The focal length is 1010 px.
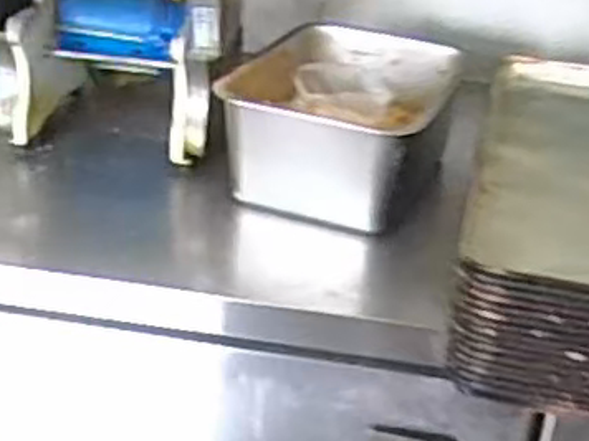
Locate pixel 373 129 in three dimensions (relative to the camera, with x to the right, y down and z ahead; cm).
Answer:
(8.9, -10.1, 114.4)

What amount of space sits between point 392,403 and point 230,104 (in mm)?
416

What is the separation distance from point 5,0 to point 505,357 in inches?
30.87

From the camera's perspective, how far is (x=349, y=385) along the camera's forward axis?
114.4 centimetres

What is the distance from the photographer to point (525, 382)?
94.0cm

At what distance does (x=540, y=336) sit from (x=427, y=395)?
246mm

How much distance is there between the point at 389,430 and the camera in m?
1.18

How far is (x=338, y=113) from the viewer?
45.24 inches

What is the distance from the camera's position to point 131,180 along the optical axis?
1.45 meters

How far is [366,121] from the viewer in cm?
114.1

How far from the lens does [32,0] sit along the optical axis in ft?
4.45

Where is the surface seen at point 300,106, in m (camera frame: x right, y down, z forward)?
(0.007, -0.129, 1.167)

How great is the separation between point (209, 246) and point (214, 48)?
11.25 inches

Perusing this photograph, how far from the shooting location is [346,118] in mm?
1145

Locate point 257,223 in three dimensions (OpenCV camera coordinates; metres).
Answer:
(-0.048, 0.006, 1.297)

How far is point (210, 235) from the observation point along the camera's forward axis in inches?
55.23
